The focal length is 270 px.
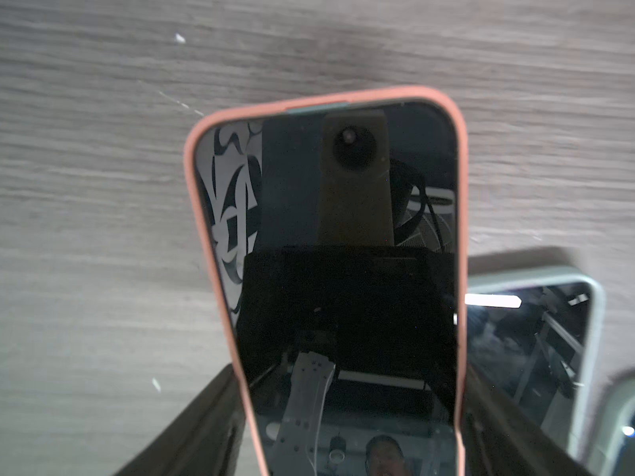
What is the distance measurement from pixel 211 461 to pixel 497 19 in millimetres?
159

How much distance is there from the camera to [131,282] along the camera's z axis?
129mm

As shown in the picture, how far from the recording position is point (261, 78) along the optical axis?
99 millimetres

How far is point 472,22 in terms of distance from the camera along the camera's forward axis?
0.284 feet

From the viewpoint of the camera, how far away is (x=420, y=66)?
92mm

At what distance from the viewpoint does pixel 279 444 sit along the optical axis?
0.091m

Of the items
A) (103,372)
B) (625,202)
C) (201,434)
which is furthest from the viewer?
(103,372)

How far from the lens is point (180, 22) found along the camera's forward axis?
0.314 ft

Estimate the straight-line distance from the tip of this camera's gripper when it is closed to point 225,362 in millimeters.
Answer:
70

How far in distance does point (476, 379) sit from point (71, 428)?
20.1 centimetres

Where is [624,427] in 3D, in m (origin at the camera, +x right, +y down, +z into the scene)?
(0.167, 0.097, 0.131)

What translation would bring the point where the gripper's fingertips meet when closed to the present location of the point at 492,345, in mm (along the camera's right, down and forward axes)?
(73, 0, 24)

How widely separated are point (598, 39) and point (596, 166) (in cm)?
4.4

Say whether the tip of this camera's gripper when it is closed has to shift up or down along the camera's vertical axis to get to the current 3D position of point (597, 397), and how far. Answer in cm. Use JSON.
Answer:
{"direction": "down", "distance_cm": 3.4}

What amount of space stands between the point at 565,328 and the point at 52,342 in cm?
24.2

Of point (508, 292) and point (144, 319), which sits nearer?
point (508, 292)

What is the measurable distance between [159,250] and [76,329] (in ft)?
0.190

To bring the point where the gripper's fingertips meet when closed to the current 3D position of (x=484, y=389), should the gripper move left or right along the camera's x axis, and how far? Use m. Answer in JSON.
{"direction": "right", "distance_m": 0.039}

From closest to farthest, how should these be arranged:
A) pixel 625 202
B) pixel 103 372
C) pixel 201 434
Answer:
pixel 201 434
pixel 625 202
pixel 103 372

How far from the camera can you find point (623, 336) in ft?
0.389

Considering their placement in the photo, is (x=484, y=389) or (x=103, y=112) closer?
(x=484, y=389)

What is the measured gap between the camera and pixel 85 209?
12.0cm

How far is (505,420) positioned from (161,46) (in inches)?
6.01

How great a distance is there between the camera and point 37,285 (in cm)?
13.2

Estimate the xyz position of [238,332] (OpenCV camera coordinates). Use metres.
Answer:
(-0.024, 0.027, 0.086)

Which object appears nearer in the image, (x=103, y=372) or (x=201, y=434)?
(x=201, y=434)

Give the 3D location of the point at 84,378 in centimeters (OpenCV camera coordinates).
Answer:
(-11.4, 6.5, 14.7)
